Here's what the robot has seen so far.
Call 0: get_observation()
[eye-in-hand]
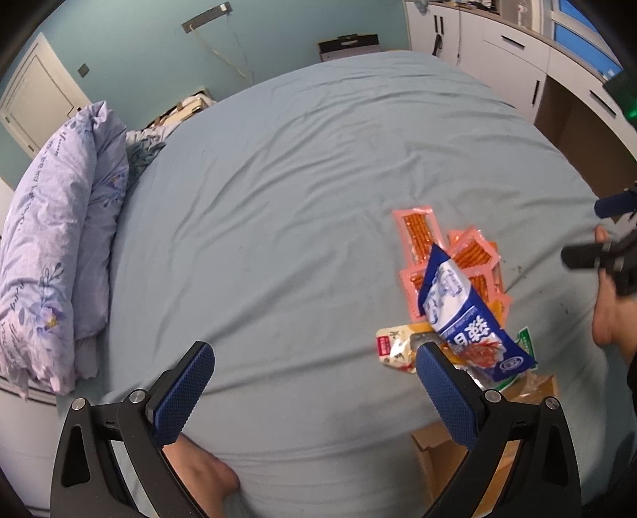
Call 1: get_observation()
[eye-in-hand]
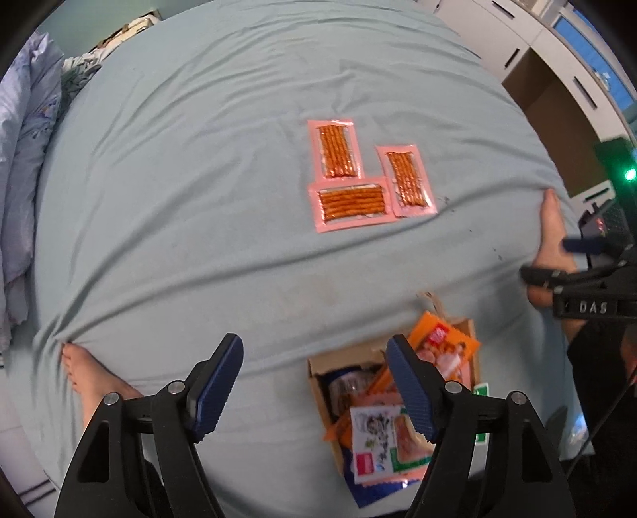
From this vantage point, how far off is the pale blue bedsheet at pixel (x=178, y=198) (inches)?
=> 11 in
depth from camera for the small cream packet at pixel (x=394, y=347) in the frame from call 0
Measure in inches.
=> 11 in
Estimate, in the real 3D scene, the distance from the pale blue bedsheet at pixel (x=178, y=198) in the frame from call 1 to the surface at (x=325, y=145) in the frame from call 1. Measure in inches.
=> 8 in
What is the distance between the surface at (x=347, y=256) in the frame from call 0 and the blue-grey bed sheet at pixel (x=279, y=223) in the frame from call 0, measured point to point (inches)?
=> 5 in
